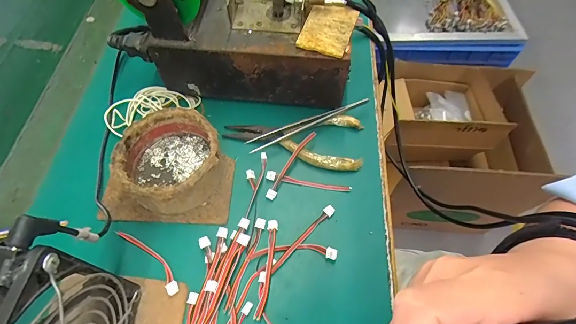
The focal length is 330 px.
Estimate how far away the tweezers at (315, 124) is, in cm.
31.7
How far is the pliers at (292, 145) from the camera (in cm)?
31.8
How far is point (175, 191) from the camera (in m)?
0.261
